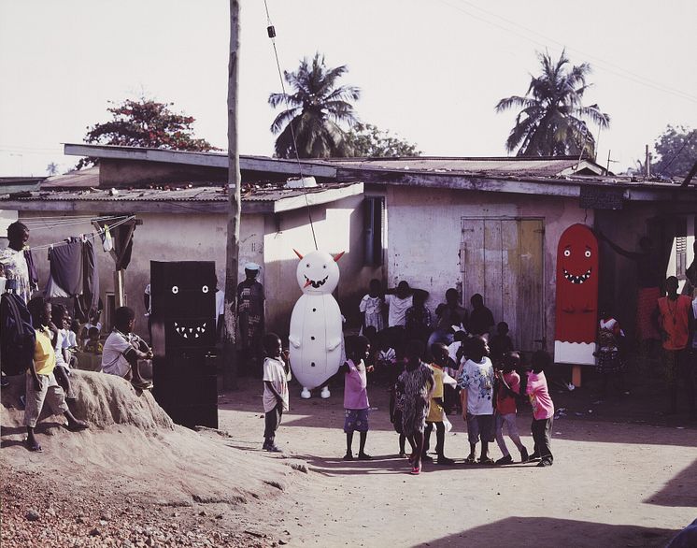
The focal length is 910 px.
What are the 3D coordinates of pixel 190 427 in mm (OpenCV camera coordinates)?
(-1932, 1875, 11141)

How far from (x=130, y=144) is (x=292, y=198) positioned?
24.8 m

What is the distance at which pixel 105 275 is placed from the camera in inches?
706

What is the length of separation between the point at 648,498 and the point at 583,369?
6250mm

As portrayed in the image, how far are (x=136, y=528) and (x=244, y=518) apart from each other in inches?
42.1

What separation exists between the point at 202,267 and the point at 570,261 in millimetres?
6429

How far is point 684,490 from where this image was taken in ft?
29.4

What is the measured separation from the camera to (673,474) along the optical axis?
9.70m

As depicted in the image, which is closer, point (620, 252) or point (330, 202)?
point (620, 252)

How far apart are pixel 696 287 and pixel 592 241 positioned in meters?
1.84

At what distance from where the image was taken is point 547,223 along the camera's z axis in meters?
15.2

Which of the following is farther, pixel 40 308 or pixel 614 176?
pixel 614 176

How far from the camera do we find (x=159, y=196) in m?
17.4

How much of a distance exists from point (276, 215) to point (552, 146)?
26279 mm

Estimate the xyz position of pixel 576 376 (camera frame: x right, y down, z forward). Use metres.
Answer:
(3.66, 1.65, 14.71)

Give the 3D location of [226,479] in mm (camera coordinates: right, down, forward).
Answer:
(-1107, 1861, 8289)

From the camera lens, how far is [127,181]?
832 inches

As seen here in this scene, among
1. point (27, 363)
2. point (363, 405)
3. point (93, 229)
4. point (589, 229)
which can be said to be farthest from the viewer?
point (93, 229)

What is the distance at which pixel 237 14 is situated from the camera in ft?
48.7

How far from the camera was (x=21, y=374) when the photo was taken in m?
8.09

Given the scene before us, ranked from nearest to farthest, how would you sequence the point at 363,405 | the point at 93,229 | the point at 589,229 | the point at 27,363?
the point at 27,363 → the point at 363,405 → the point at 589,229 → the point at 93,229

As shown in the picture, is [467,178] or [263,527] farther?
[467,178]

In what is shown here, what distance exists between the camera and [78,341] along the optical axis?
16469 millimetres
